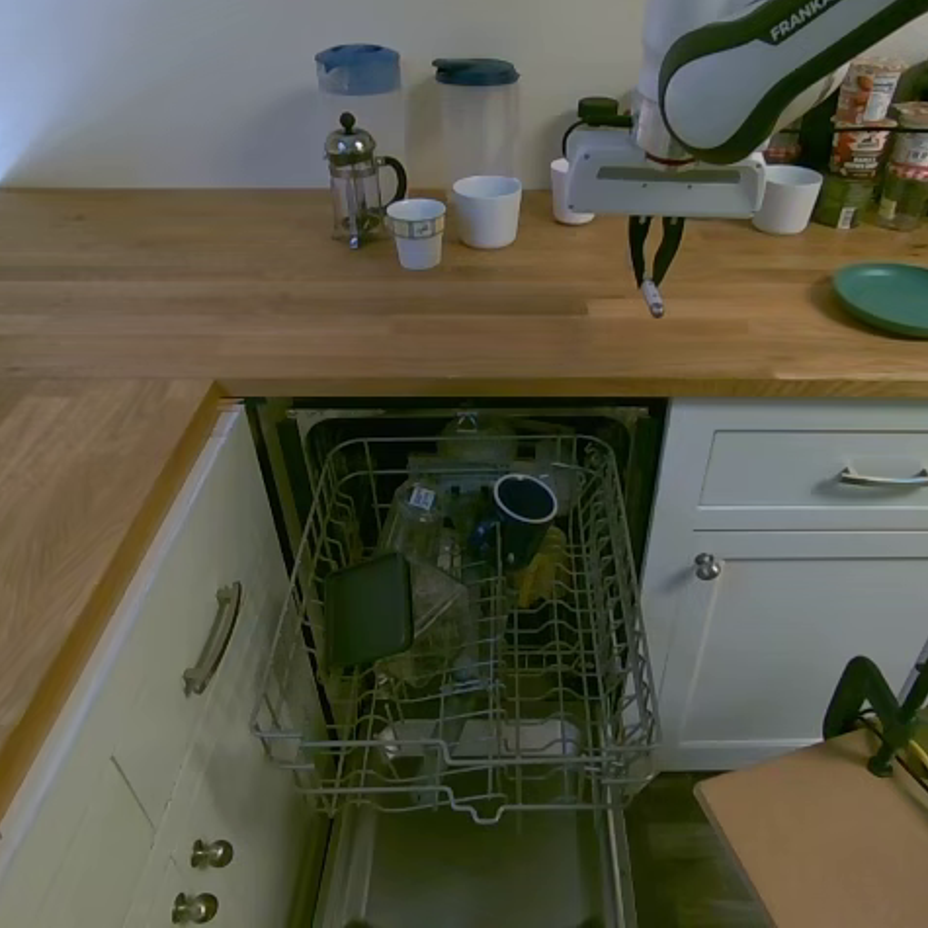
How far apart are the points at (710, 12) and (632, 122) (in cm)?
12.2
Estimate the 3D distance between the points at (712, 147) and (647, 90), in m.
0.145
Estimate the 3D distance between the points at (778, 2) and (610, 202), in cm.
28.6
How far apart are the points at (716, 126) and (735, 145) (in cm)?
2.2
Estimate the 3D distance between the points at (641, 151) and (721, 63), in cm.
19.7
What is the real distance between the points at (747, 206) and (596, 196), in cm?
15.3
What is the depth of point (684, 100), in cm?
57.5
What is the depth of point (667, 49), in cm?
65.5
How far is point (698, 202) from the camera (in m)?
0.782
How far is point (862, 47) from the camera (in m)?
0.499
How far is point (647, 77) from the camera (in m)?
0.690
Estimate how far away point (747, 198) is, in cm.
77.5
